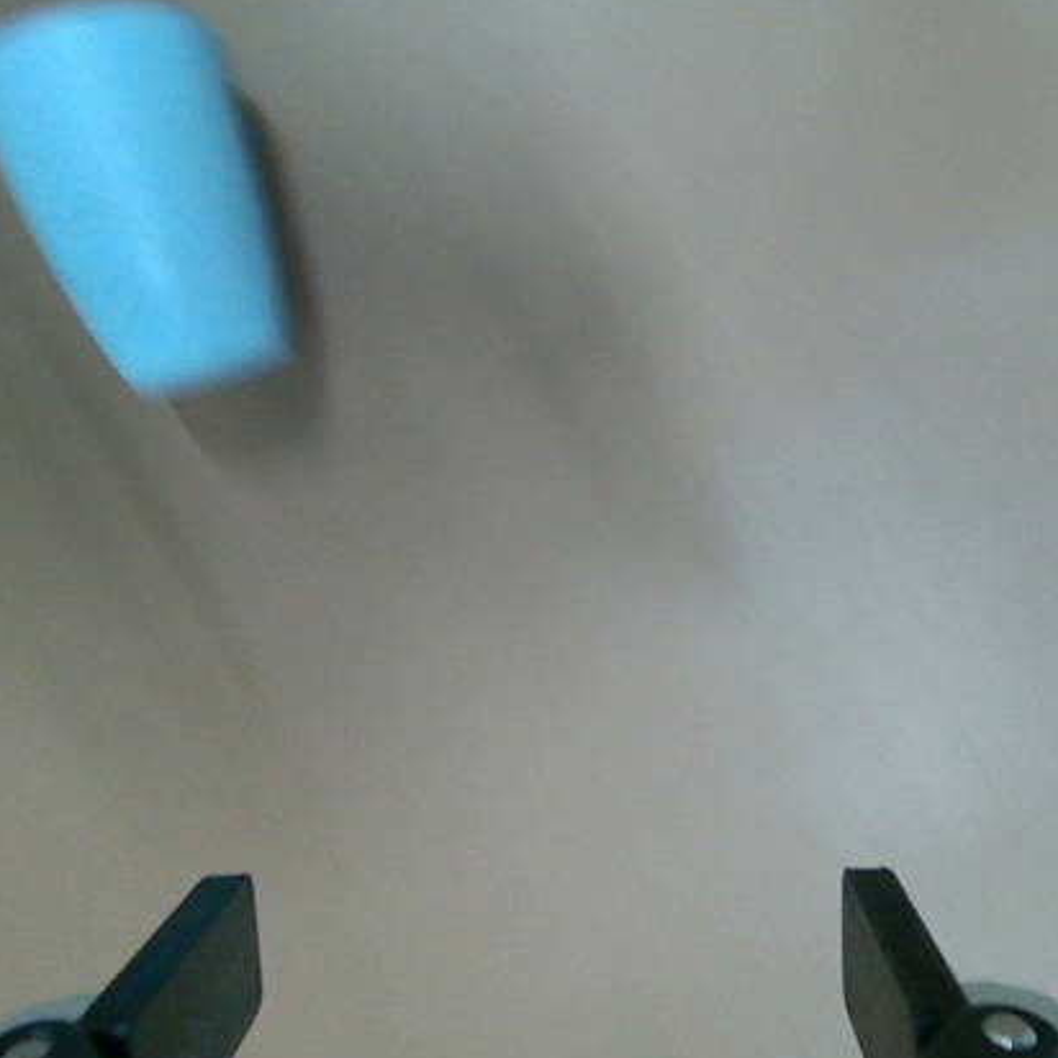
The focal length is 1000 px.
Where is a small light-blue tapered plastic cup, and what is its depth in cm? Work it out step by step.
Position in the image: (106, 111)
Edges: (31, 230), (253, 156)
Size in the image = sqrt((253 - 31)^2 + (230 - 156)^2) = 234 px
True size: about 7.0 cm
Distance = focal length * true size / size in the image = 1000 * 7.0 / 234 = 29.9 cm
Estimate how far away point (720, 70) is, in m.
0.338
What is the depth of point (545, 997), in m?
0.384
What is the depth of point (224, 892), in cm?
14.1
